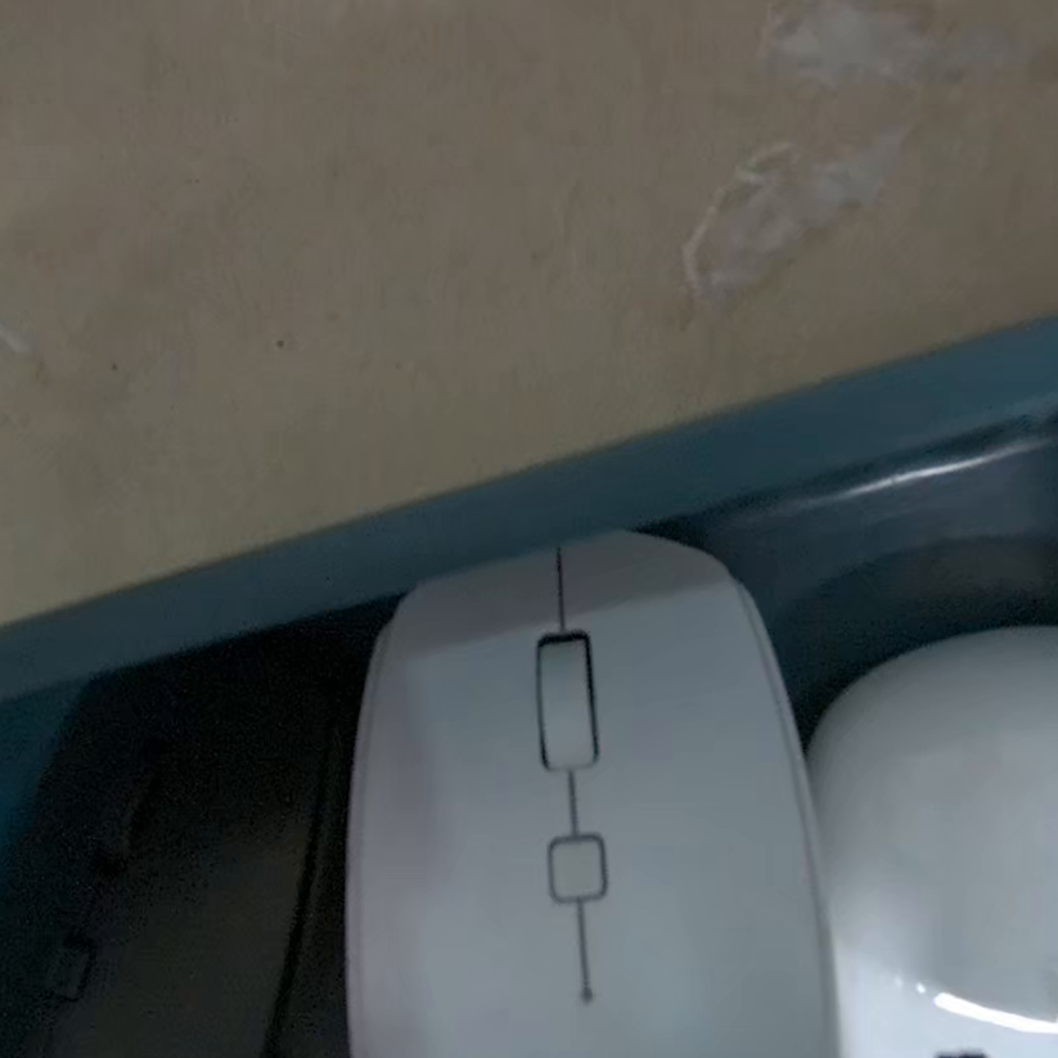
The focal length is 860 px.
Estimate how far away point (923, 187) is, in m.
0.107
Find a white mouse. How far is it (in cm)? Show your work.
Position in the image: (591, 995)
Endpoints: (349, 989), (826, 944)
Size in pixels = sqrt((826 - 349)^2 + (989 - 944)^2) = 479 px
Real size ≈ 5.5 cm
Distance = focal length * real size / size in pixels = 860 * 5.5 / 479 = 9.9 cm
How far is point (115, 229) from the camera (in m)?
0.118
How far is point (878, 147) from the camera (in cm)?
10.7
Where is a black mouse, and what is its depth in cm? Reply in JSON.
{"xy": [163, 909], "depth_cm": 10.9}
